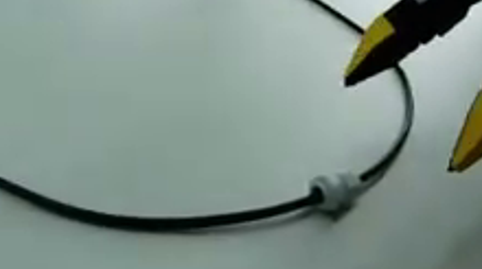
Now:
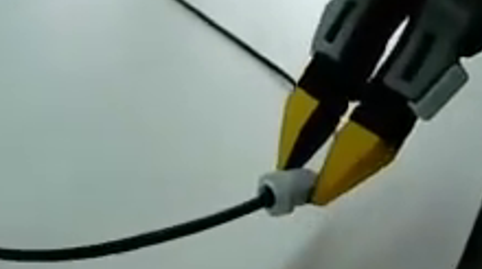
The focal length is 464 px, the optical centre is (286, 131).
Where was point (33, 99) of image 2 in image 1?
[123, 46]
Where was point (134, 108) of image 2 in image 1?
[224, 59]
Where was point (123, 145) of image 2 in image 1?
[216, 92]
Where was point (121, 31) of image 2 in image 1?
out of view
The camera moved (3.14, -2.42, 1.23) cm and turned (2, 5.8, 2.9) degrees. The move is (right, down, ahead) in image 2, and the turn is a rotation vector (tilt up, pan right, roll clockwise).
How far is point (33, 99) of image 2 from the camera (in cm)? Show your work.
Match in image 1: (123, 46)
Lens distortion: too large to triangulate
Estimated depth ≈ 33.7 cm
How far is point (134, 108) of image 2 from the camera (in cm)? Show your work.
Match in image 1: (224, 59)
Lens distortion: too large to triangulate
Estimated depth ≈ 36.6 cm
